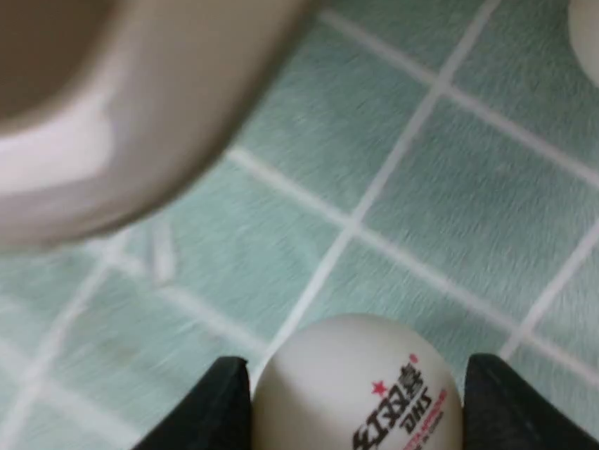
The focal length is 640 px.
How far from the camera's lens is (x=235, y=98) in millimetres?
64

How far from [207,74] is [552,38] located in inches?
4.20

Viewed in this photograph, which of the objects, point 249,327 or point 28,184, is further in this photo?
point 249,327

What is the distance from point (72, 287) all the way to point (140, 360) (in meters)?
0.026

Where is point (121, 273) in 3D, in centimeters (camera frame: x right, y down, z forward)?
(-4.5, 1.2, 16.2)

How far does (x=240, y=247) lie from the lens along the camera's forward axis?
0.518 ft

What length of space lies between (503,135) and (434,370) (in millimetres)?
64

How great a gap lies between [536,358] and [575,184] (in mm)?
44

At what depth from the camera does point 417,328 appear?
157 mm

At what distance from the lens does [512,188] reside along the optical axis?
14.9cm

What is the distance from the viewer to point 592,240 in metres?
0.149

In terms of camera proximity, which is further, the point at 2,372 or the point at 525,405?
the point at 2,372

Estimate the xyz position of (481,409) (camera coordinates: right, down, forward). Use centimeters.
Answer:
(2.9, 2.9, 10.0)

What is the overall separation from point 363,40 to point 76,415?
4.73 inches

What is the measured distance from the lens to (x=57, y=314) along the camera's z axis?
0.166 metres

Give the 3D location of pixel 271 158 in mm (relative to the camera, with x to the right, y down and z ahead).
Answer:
(-7, -16, 153)

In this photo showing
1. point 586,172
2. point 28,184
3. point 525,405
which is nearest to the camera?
point 28,184

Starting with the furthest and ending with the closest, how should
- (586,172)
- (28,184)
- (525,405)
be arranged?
(586,172) > (525,405) > (28,184)

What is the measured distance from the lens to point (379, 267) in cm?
15.5

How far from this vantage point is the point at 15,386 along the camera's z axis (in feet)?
0.560

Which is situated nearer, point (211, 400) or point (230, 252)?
point (211, 400)

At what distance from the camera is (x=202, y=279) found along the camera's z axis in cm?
16.0
